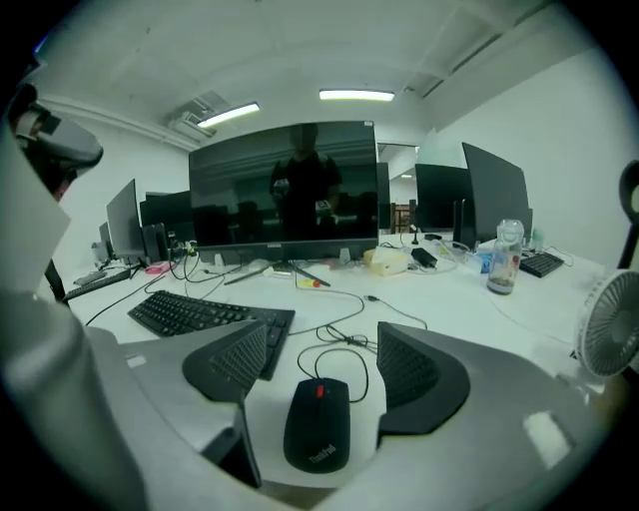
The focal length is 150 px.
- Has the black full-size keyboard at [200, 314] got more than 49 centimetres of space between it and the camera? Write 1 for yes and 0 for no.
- 0
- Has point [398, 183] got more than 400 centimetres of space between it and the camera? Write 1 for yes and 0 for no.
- 0
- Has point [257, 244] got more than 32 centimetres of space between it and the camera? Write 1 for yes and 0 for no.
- 1
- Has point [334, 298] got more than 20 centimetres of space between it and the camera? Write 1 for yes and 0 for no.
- 1
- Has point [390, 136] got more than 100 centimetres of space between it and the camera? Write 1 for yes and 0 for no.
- 1
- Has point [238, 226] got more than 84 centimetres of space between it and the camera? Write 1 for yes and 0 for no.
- 0
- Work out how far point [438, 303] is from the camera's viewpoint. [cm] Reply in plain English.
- Around 26.8 centimetres.
